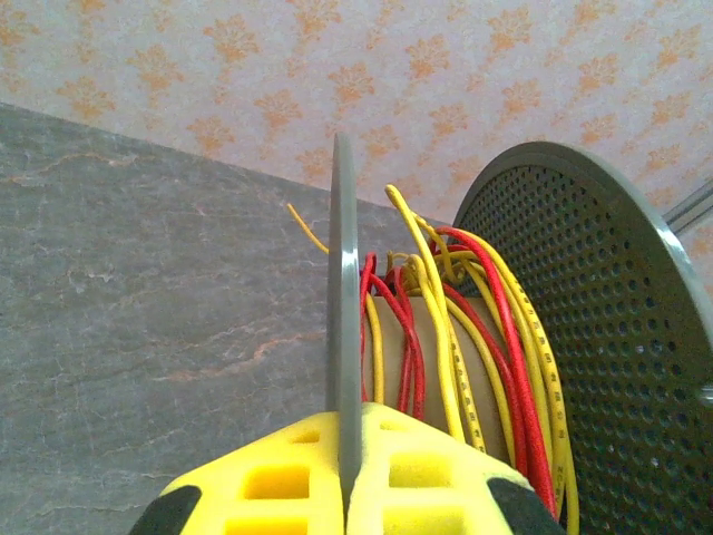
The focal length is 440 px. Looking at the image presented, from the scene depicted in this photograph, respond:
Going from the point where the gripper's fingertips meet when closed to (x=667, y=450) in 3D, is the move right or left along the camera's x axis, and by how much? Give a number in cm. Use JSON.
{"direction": "right", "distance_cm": 6.0}

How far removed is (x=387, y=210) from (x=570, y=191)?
559 millimetres

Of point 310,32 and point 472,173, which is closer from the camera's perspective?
point 310,32

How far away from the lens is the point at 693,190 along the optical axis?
0.733m

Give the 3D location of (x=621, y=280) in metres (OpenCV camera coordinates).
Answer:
(0.062, 0.003, 0.099)

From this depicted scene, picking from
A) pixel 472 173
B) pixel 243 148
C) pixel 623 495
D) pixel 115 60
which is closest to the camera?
pixel 623 495

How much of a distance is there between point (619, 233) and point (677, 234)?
0.839m

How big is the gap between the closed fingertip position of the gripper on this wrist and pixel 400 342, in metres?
0.036

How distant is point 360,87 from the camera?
0.532 metres

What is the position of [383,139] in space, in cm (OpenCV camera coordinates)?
(4.4, -17.4, 59.4)

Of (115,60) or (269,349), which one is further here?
(115,60)

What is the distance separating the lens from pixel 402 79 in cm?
53.0

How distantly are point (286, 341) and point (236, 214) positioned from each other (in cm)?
18.0

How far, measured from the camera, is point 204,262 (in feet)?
1.566

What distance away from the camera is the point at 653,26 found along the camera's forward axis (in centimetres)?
51.0

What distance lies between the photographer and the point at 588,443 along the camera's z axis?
0.108 meters

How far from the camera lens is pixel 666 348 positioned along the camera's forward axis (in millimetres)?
86

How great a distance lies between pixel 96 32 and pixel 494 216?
0.488 metres

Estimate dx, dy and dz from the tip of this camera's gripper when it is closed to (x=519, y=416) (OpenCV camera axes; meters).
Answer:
(0.040, 0.001, 0.013)

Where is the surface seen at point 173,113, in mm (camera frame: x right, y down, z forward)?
(-217, -189, 531)

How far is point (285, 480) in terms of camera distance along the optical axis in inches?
2.86

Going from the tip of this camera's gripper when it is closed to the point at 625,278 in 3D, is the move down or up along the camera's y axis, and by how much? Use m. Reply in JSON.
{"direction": "up", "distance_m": 0.033}

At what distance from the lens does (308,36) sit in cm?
47.9

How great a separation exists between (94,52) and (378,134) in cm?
33.9

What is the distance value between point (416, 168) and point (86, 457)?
0.515 metres

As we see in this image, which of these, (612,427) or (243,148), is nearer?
(612,427)

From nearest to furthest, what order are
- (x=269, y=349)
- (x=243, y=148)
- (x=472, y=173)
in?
(x=269, y=349)
(x=243, y=148)
(x=472, y=173)
